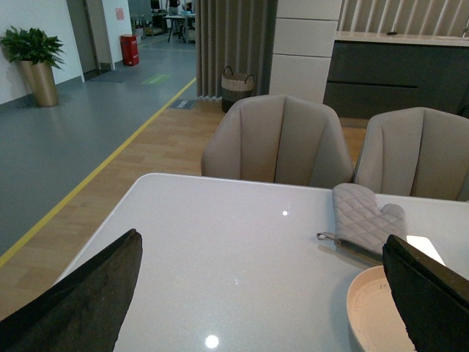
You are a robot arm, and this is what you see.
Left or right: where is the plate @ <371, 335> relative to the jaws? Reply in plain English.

To reach the plate @ <371, 335>, the hand has to go right.

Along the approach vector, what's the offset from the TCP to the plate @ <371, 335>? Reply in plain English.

To be level with the plate @ <371, 335>, the gripper must still advance 17.9 cm.

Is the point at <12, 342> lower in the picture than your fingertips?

Yes.

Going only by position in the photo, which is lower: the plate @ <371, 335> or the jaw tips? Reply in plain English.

In the photo, the plate @ <371, 335> appears lower than the jaw tips.

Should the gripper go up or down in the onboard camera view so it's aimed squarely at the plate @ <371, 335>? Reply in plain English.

In the camera picture, the vertical way to aim at the plate @ <371, 335> is down.

